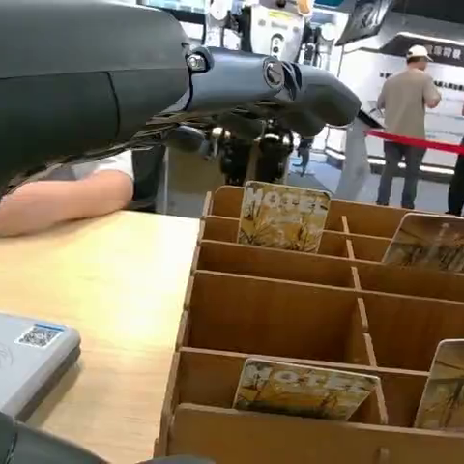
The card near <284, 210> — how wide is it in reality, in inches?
1.8
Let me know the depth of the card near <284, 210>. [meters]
0.215
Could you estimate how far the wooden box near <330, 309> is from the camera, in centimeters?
20.3
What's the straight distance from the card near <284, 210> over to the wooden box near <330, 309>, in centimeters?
5.5
